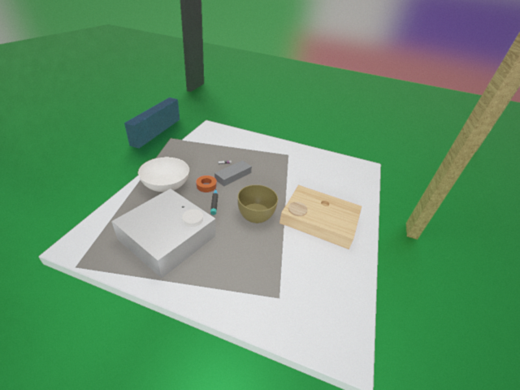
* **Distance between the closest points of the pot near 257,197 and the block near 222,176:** 9.6 centimeters
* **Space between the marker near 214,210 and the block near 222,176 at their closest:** 3.2 centimeters
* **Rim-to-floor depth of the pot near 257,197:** 5.6 centimeters
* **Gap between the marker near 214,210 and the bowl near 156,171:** 8.5 centimeters
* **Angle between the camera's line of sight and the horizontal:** 39 degrees
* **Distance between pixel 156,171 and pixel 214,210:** 24.6 centimeters
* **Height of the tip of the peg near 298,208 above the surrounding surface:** 0.6 centimeters
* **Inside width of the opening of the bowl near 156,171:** 13.5 centimeters
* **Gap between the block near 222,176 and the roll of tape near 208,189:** 1.0 centimeters
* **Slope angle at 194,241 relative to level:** 90 degrees
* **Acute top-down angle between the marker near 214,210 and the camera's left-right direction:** 87 degrees
